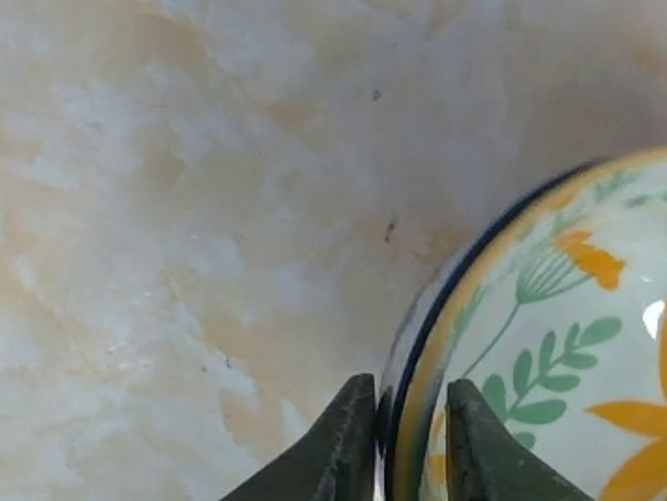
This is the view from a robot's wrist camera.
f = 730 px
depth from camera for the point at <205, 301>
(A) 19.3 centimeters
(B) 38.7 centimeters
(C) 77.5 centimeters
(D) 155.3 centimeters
A
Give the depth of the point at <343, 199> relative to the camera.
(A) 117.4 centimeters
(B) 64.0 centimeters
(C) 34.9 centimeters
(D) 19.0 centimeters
D
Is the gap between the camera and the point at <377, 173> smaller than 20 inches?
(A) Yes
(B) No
A
